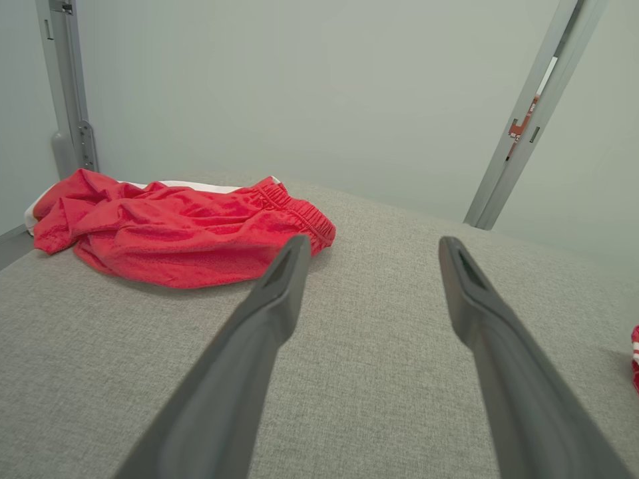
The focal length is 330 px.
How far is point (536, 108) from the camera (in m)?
0.664
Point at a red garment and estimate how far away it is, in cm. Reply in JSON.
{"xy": [176, 237], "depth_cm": 24.2}
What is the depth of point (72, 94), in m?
0.726
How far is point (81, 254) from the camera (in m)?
0.258
